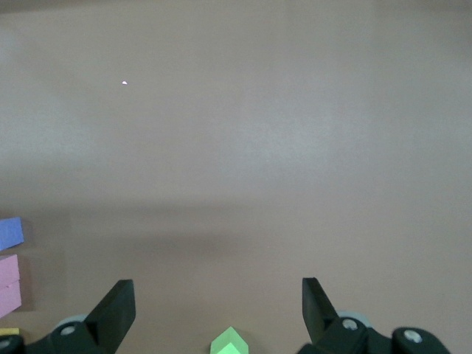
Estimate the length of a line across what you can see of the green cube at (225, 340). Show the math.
Real size ≈ 6.6 cm
Opposite edges: (214, 340), (243, 340)
Size in pixels = 243 - 214 = 29 px
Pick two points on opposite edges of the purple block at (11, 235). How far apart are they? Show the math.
Real size ≈ 6.1 cm
Opposite edges: (11, 218), (11, 246)
Size in pixels = 246 - 218 = 28 px
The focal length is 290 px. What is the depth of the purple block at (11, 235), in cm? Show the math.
Depth = focal length * real size / size in pixels = 290 * 6.1 / 28 = 63.2 cm
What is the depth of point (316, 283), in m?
0.137
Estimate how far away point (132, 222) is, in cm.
64.0
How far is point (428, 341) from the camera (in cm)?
9.3
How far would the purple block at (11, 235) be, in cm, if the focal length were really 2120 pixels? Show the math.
Depth = focal length * real size / size in pixels = 2120 * 6.1 / 28 = 461.9 cm
